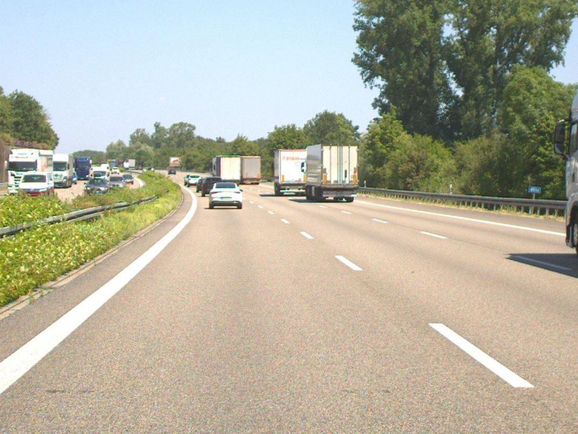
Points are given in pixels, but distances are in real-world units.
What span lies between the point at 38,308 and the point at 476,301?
581 cm

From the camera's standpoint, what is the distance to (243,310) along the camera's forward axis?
2121 cm

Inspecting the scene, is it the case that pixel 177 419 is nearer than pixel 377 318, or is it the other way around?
pixel 177 419

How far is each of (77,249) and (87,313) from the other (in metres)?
10.6

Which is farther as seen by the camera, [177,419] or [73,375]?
[73,375]

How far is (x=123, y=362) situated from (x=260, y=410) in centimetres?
340

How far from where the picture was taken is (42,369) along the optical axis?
1440 cm

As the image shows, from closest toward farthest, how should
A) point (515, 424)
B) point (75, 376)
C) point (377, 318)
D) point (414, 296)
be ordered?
point (515, 424)
point (75, 376)
point (377, 318)
point (414, 296)

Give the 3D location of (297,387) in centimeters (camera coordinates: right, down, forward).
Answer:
(6, 127, 1322)

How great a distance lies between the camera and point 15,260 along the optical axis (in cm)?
2434

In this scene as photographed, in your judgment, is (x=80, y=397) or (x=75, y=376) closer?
(x=80, y=397)

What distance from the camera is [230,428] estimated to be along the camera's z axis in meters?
10.9

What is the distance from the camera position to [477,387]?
1330cm

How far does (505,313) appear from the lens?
20571 mm

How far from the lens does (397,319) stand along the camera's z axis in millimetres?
19628

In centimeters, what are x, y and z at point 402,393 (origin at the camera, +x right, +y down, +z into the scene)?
(82, 128, 1280)

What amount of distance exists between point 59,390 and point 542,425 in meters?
3.76

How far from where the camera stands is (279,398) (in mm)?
12592

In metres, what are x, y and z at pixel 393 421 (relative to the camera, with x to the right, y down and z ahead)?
(0.67, 1.30, 11.28)

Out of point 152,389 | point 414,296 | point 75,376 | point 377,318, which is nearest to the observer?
point 152,389

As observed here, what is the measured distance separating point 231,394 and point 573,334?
621 centimetres

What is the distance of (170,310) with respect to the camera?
21.2 metres

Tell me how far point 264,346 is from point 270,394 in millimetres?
3737
